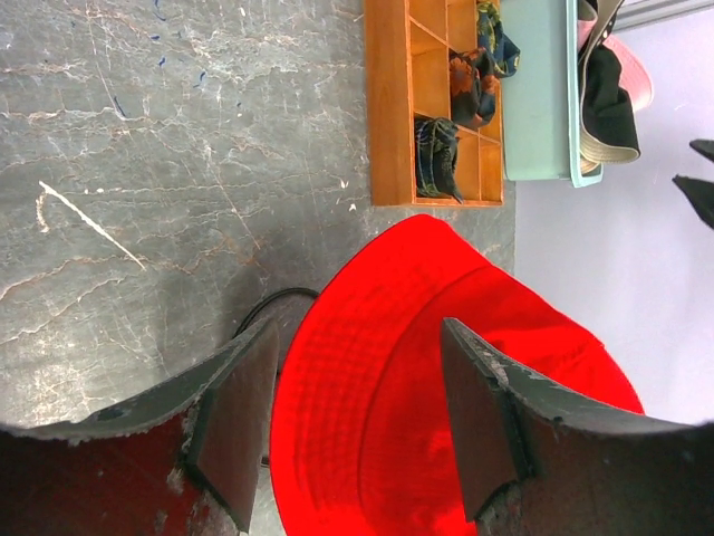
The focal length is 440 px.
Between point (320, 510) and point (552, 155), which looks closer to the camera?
point (320, 510)

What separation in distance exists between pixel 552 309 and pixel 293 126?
0.241 metres

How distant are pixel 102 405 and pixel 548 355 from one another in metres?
0.246

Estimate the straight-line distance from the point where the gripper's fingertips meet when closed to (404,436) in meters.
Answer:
0.102

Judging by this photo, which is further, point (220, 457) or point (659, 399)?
point (659, 399)

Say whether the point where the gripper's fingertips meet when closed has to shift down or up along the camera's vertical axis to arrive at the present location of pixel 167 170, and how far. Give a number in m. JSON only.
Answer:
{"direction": "up", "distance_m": 0.080}

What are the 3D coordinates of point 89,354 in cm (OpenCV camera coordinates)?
(-15.0, 4.8, 23.6)

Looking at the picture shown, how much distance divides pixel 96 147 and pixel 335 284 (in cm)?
15.1

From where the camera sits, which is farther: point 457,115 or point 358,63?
point 457,115

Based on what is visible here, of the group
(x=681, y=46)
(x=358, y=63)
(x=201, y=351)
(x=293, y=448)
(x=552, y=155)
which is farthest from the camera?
(x=681, y=46)

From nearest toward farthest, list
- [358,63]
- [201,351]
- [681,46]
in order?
1. [201,351]
2. [358,63]
3. [681,46]

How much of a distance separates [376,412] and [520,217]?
70.6 cm

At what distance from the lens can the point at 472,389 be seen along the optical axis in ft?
0.341

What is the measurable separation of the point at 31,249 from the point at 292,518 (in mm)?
196

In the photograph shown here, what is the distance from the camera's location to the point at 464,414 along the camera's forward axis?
4.42 inches

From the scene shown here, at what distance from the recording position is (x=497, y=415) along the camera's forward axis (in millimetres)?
85

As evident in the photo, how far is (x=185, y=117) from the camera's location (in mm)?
279

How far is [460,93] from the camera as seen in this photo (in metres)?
0.464

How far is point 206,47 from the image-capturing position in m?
0.290

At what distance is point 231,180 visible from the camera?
1.012ft

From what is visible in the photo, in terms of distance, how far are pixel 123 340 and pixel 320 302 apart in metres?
0.118

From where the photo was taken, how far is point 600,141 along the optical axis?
1.926ft

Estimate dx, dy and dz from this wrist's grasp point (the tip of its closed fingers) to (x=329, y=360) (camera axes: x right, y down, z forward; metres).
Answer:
(-0.016, 0.032, 0.090)

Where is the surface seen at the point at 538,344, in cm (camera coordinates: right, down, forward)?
(9.2, 4.1, 23.0)

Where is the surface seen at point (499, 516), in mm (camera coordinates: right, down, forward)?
(27, 49, 85)

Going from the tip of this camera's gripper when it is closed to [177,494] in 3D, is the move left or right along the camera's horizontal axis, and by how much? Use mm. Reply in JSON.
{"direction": "left", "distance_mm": 27}

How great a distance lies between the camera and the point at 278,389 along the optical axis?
236 mm
